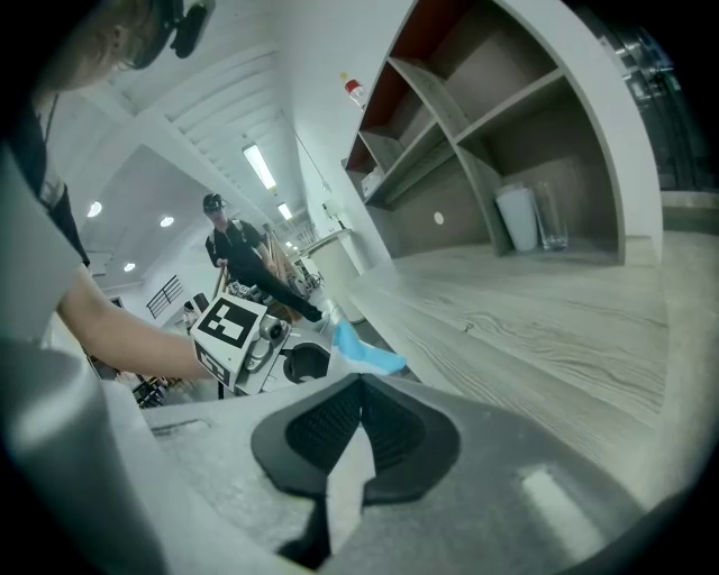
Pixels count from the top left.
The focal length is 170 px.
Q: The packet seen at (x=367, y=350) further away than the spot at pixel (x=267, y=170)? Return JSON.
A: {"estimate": false}
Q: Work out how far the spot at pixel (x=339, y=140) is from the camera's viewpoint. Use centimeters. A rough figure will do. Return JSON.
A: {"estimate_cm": 93}
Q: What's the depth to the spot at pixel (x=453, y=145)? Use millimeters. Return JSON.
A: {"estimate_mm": 267}
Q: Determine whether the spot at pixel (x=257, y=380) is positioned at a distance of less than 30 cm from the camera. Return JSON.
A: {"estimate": true}
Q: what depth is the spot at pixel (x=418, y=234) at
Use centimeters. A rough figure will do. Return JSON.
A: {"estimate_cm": 78}
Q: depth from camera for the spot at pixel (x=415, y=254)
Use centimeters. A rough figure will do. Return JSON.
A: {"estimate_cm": 78}
